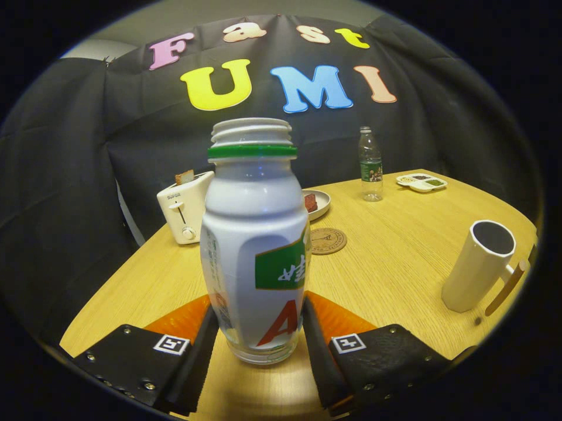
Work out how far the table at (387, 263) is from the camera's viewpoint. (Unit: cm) 23.8 centimetres
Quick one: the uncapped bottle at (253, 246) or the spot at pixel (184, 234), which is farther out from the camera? the spot at pixel (184, 234)
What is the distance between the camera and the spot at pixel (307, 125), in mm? 722 millimetres
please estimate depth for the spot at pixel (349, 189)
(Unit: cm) 62.9 centimetres
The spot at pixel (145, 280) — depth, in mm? 273 millimetres
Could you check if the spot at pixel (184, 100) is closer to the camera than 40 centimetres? no
